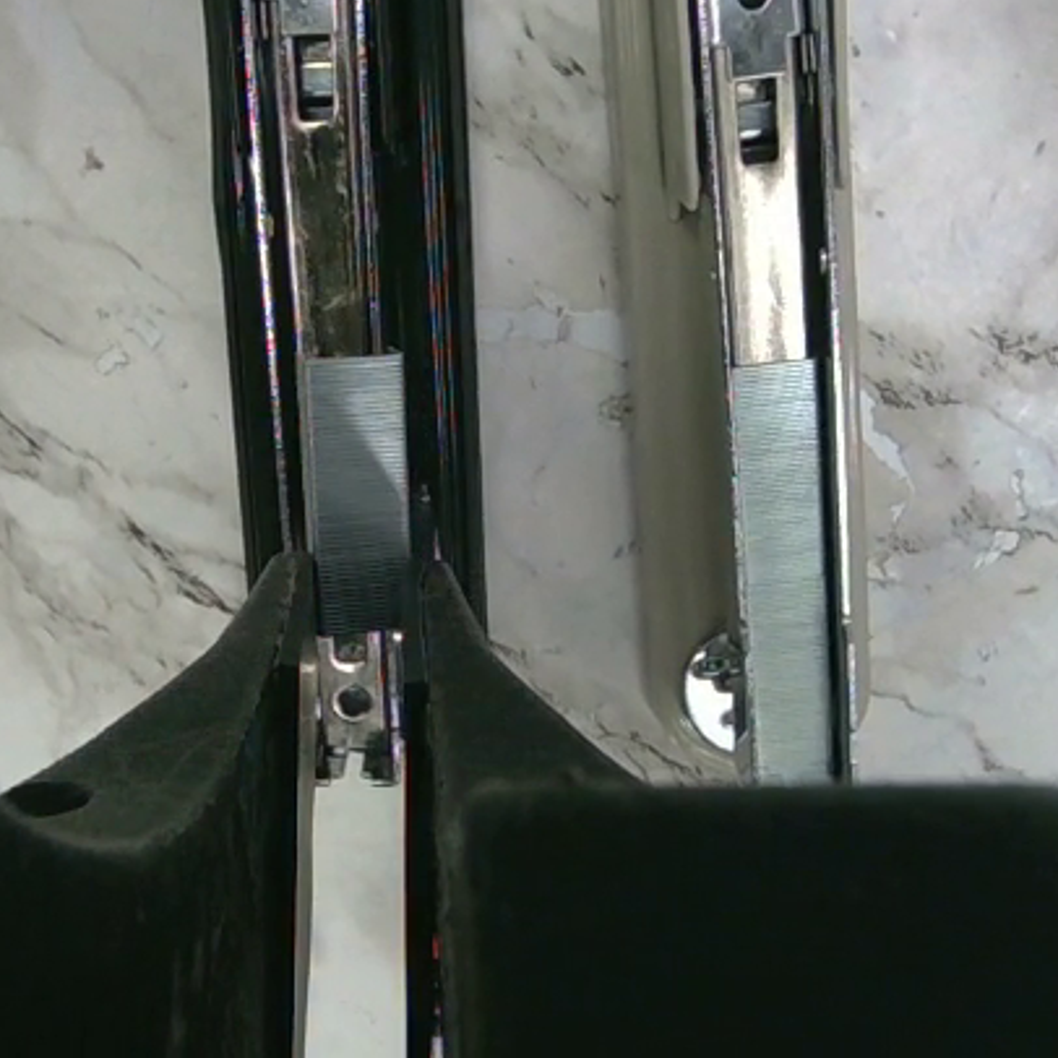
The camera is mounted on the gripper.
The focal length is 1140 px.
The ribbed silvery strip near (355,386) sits 14 cm from the camera.
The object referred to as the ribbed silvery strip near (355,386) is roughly 4 cm long.
